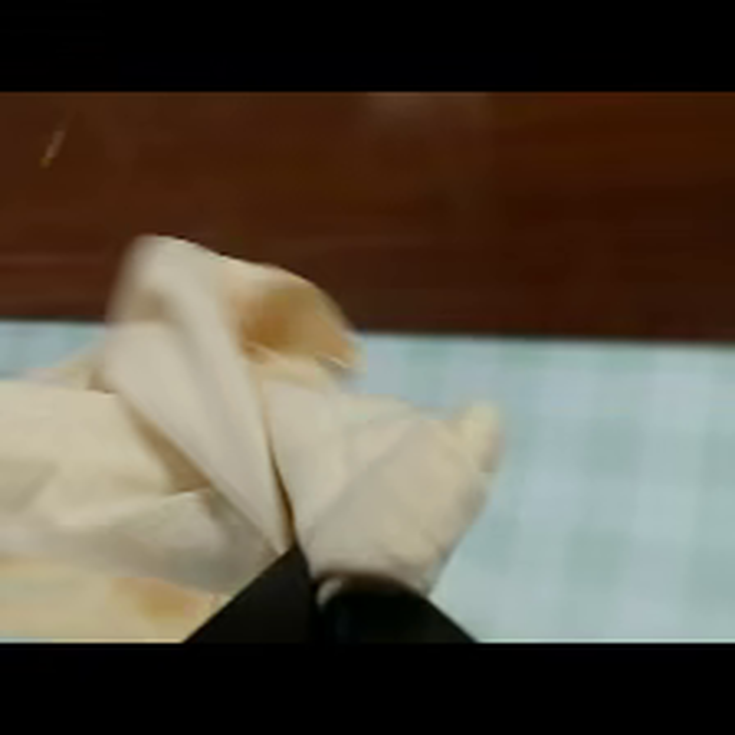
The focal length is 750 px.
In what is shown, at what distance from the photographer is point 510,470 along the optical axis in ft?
1.914

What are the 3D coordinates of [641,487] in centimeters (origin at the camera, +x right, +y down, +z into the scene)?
(23.2, 5.7, 54.2)

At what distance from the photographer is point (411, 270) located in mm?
648

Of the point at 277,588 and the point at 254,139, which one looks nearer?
the point at 277,588

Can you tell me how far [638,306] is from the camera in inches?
22.72

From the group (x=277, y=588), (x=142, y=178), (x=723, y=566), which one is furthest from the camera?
(x=142, y=178)

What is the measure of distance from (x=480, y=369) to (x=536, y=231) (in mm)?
117

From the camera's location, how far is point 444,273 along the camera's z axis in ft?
2.087

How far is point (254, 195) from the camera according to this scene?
69.5 cm

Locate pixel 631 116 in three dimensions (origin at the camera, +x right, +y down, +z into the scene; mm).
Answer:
(226, -212, 547)

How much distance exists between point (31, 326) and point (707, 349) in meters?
0.680

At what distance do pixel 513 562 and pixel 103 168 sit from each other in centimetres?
55.2

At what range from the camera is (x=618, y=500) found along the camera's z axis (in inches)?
21.46

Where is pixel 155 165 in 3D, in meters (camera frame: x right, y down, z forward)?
(-0.160, -0.238, 0.738)

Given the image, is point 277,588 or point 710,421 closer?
point 277,588

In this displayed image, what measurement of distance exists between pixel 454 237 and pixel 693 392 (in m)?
0.220

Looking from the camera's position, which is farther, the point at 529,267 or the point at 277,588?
the point at 529,267

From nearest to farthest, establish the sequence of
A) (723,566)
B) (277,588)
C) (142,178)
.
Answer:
(277,588)
(723,566)
(142,178)

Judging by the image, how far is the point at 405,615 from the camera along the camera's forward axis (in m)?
0.143

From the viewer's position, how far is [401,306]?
661 millimetres

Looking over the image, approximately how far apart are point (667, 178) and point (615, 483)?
223mm

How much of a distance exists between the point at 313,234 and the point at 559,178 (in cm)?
21.5

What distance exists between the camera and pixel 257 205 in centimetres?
69.5
